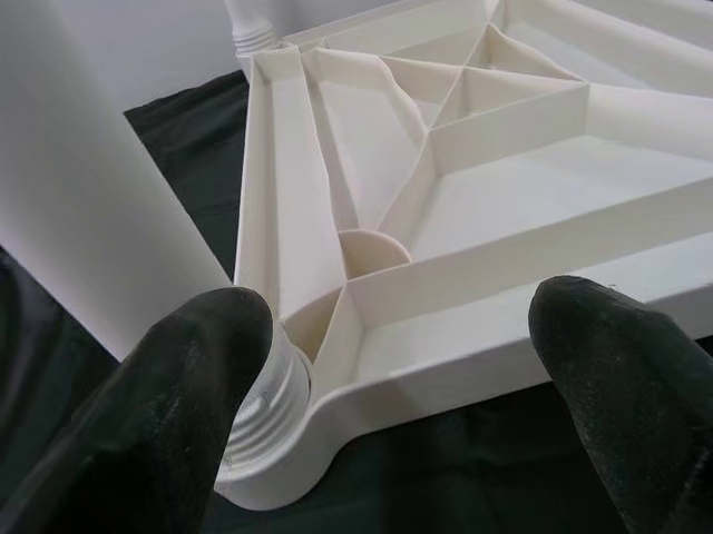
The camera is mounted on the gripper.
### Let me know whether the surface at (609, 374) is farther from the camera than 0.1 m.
Nope

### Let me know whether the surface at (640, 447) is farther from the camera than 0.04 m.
Yep

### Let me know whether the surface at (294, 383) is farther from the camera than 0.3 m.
Nope

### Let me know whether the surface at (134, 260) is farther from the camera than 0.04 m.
Yep

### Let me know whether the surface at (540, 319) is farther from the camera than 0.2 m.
Nope

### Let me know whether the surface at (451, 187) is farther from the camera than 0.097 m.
Yep

